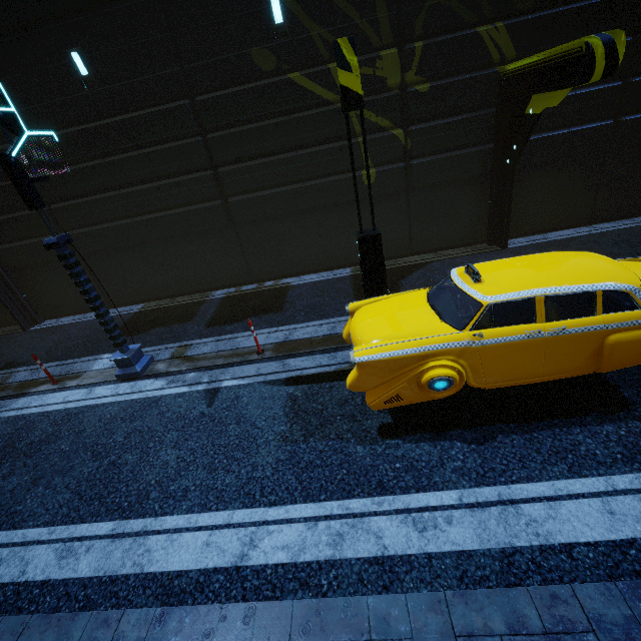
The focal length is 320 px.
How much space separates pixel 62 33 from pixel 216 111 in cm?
435

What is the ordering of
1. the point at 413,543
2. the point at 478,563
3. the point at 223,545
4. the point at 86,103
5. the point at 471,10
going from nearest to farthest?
the point at 478,563 < the point at 413,543 < the point at 223,545 < the point at 471,10 < the point at 86,103

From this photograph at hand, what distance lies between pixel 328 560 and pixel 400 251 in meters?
9.80

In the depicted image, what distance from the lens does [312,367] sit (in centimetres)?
715

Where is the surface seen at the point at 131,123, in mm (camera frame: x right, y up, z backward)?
(-5615, 5853, -9531)

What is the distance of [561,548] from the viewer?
3.55 metres

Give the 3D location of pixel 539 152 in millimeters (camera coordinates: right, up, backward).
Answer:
(6631, 5083, -9711)

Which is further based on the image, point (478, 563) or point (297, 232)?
point (297, 232)

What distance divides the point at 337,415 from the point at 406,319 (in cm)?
221

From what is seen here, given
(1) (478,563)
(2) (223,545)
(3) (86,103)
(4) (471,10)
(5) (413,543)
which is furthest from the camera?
(3) (86,103)

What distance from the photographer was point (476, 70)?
351 inches

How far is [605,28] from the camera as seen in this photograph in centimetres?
825

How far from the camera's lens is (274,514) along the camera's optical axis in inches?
177

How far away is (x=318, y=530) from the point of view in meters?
4.20

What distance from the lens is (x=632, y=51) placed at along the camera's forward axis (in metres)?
8.59

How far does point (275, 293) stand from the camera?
36.0 ft

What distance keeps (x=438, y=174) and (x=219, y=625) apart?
11366mm

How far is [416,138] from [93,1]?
9.18m

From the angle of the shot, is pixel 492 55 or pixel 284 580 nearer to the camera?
pixel 284 580

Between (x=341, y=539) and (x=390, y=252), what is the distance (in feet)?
31.0

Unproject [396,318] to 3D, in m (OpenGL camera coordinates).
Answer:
(1.17, 0.02, -4.97)

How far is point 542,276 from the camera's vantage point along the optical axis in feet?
14.5

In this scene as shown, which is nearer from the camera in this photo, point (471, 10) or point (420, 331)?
point (420, 331)
